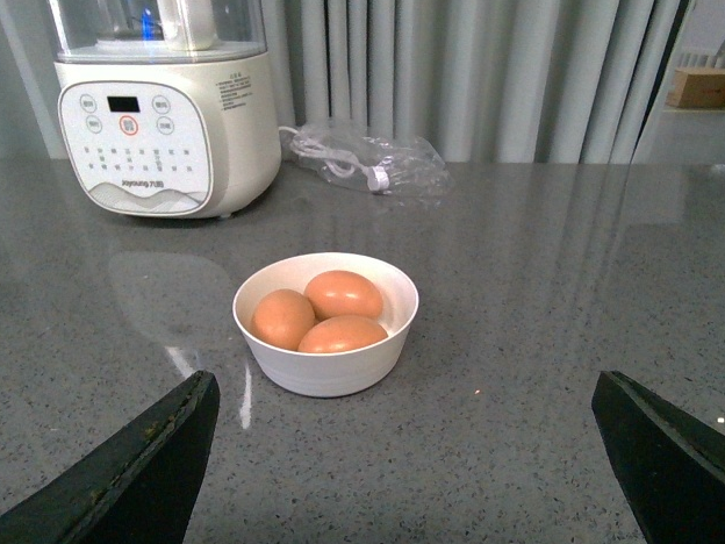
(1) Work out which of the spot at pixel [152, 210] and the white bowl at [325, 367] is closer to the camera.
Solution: The white bowl at [325, 367] is the nearer one.
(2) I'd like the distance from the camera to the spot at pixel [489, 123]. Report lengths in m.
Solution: 0.732 m, roughly.
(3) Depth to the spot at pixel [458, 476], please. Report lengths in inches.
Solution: Approximately 9.3 in.
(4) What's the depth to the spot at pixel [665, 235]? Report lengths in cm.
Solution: Roughly 49.0 cm from the viewpoint.
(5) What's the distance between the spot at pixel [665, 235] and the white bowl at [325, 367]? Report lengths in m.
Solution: ~0.425 m
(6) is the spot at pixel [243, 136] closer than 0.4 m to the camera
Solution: no
